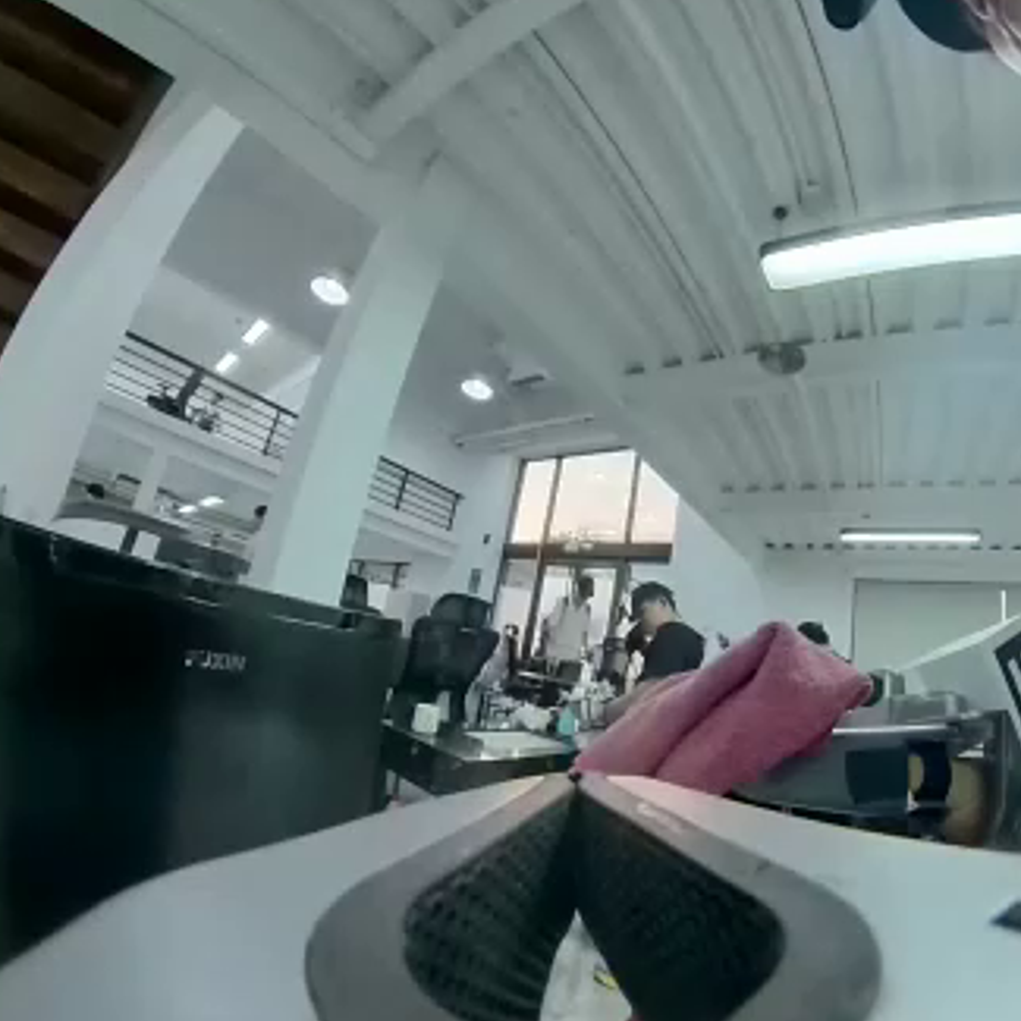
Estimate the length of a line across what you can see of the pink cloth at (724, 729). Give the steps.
True span ≈ 4.4 cm
Endpoints: (690, 672), (753, 778)
Span in the image = √((753 − 690)² + (778 − 672)²) = 123 px
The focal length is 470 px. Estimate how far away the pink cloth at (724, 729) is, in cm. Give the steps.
Depth = focal length × true span ÷ span in the image = 470 × 4.4 ÷ 123 = 16.8 cm
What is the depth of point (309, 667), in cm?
43.6
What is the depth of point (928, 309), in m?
1.762
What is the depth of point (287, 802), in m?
0.422
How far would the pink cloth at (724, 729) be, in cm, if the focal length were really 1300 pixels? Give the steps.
Depth = focal length × true span ÷ span in the image = 1300 × 4.4 ÷ 123 = 46.5 cm
